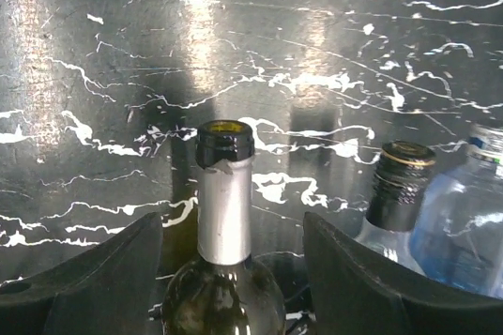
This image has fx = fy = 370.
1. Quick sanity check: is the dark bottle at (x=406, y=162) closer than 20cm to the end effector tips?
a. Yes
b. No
a.
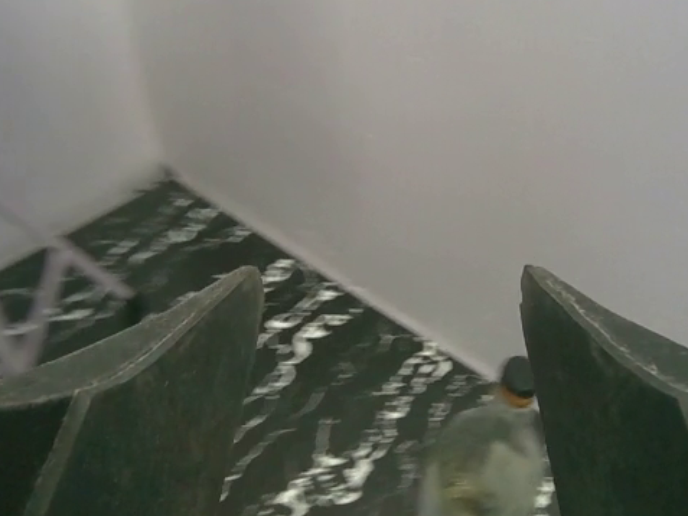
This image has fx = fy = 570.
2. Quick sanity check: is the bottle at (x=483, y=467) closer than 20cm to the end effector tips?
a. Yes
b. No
b.
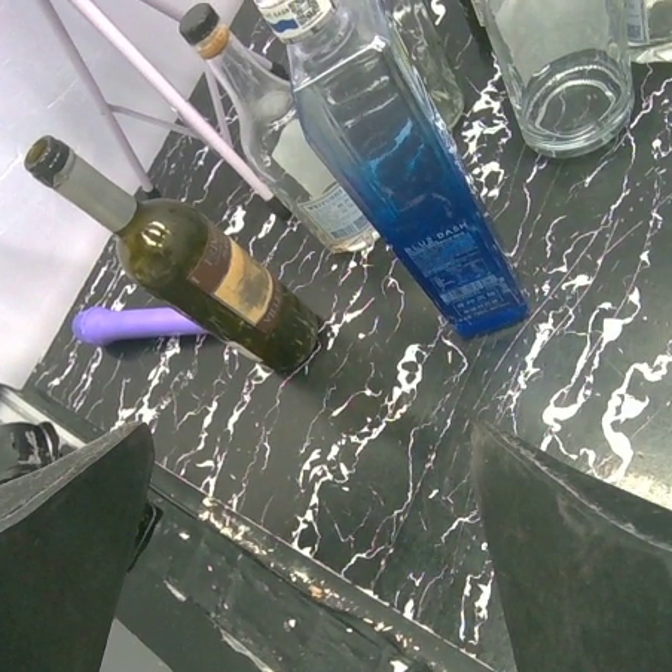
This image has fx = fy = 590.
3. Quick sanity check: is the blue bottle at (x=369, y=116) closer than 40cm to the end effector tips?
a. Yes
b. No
a.
